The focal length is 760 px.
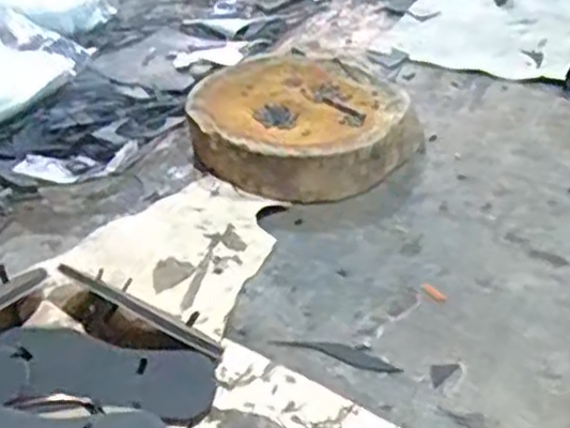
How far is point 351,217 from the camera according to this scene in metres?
1.109

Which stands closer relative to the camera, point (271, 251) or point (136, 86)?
point (271, 251)

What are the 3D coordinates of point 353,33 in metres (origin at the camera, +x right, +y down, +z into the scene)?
(0.150, -0.394, 1.651)

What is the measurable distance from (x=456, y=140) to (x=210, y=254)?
0.499 meters

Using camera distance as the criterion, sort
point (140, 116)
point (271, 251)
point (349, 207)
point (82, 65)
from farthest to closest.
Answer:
point (82, 65) > point (140, 116) > point (349, 207) > point (271, 251)

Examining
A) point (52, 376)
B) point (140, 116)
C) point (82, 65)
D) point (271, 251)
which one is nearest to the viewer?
point (52, 376)

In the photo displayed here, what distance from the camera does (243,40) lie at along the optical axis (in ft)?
5.653

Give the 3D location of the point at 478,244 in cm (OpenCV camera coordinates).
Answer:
(27.2, 4.3, 105.2)

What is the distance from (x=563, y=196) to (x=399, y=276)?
0.336 metres

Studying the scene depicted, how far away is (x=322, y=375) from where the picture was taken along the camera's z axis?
0.842 meters

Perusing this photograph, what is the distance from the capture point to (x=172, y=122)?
1369mm

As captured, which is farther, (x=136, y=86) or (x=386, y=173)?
(x=136, y=86)

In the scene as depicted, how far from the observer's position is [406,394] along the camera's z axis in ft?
2.683

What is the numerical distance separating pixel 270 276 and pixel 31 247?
341 millimetres

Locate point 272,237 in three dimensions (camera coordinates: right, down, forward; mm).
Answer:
(-18, 32, 1050)

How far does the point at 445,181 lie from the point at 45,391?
2.186ft

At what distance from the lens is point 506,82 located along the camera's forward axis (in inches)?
55.96

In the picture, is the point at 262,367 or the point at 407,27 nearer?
the point at 262,367

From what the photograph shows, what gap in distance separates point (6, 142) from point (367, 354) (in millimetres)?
829

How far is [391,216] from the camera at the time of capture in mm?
1113

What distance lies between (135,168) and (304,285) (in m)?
0.390

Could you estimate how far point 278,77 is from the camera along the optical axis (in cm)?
132.2

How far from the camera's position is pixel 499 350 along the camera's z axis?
34.77 inches
